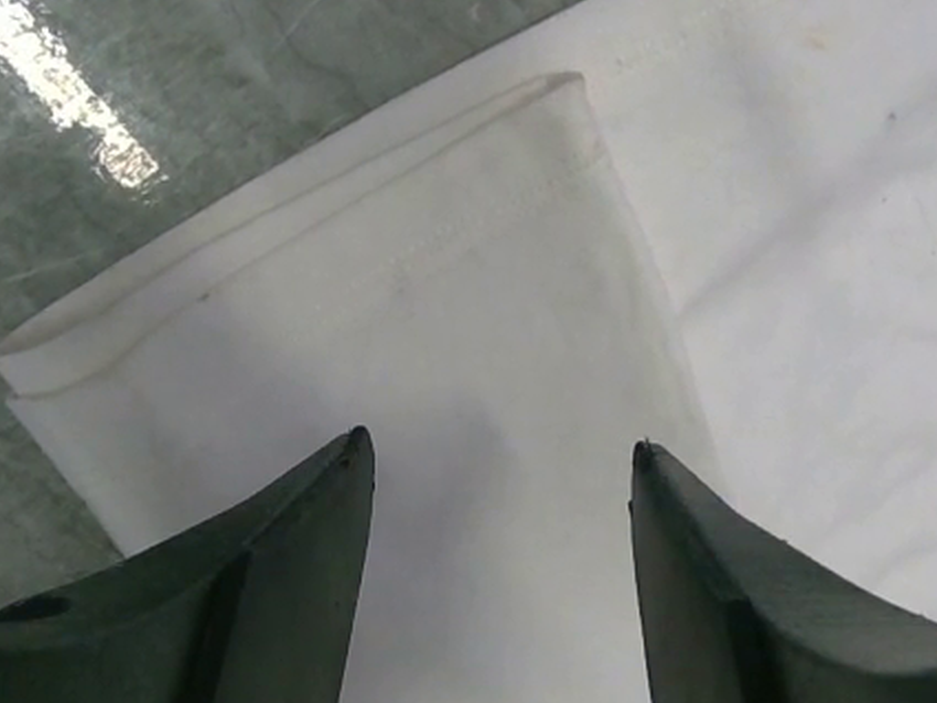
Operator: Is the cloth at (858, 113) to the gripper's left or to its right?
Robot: Right
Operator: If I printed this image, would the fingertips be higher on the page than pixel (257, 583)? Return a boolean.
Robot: True
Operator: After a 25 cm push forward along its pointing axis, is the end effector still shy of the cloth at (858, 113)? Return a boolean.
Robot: False
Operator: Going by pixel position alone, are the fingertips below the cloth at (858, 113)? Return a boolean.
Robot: True
